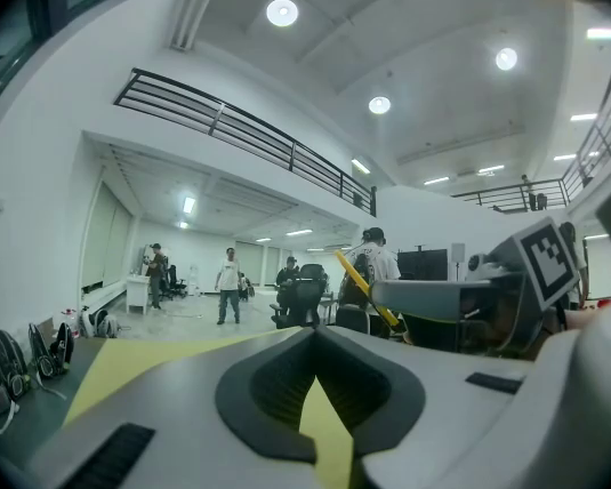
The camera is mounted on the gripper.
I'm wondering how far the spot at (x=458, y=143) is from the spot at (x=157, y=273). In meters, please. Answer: 9.574 meters
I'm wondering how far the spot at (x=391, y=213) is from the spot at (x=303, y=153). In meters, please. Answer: 2.714 meters
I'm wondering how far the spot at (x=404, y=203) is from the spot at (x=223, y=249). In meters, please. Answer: 6.078 meters
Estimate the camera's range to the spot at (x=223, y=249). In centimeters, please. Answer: 605.6 centimeters
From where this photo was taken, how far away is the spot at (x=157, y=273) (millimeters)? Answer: 3235 millimeters
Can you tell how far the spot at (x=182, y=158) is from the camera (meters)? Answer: 1.660 meters
